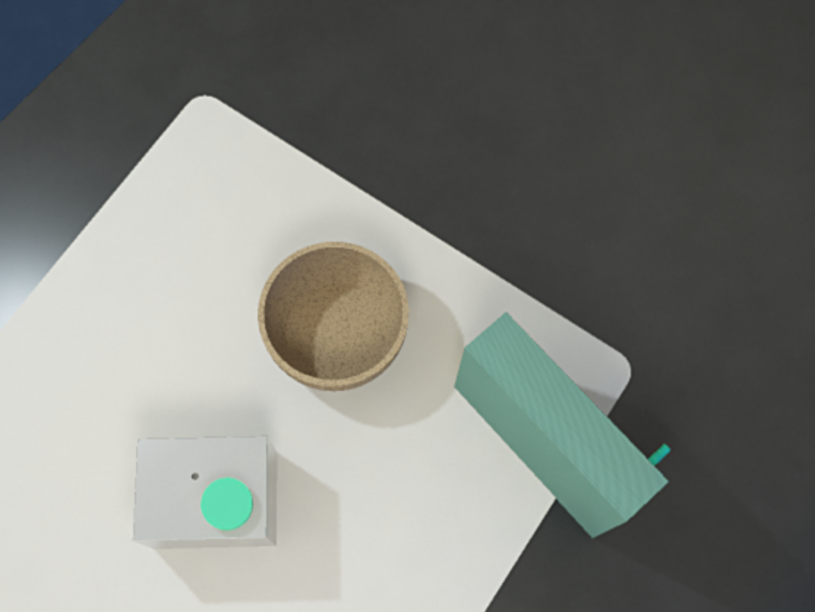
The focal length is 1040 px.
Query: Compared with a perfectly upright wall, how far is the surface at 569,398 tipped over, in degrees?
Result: ~90°.
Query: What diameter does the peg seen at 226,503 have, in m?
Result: ~0.034 m.
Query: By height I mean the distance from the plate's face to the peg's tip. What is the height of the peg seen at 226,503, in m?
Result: ~0.008 m.
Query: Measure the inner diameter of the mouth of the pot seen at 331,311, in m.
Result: ~0.102 m.
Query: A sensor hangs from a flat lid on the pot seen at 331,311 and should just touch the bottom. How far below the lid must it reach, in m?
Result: ~0.048 m.
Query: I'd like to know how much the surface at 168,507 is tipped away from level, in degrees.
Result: ~0°.
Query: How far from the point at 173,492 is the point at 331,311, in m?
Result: ~0.191 m.
